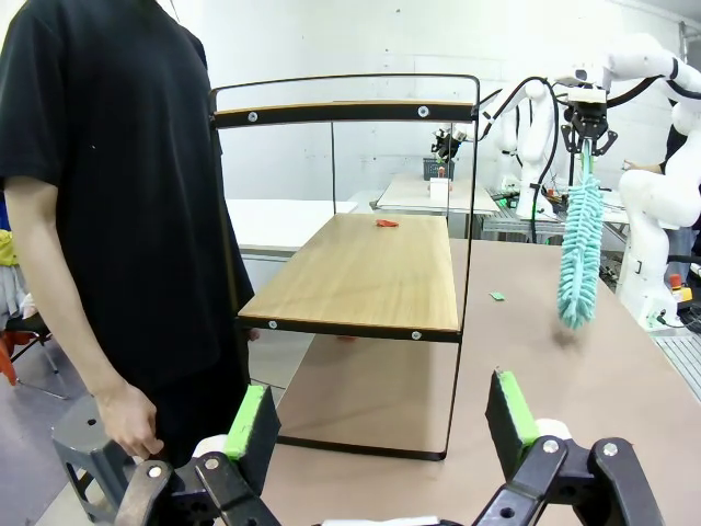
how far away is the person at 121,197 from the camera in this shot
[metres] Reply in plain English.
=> Looking through the camera, the person at 121,197 is about 0.421 m away.
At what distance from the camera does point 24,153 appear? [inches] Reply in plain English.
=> The z-distance from the camera to point 24,153 is 11.8 in.
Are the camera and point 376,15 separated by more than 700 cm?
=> No
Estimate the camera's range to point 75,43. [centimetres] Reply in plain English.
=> Along the camera's viewing axis, point 75,43 is 32.5 cm out.
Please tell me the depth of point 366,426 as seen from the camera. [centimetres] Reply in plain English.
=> The distance between the lens and point 366,426 is 43.1 cm.
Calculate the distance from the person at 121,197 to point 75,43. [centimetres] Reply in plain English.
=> As the crow flies, the person at 121,197 to point 75,43 is 20.4 cm.
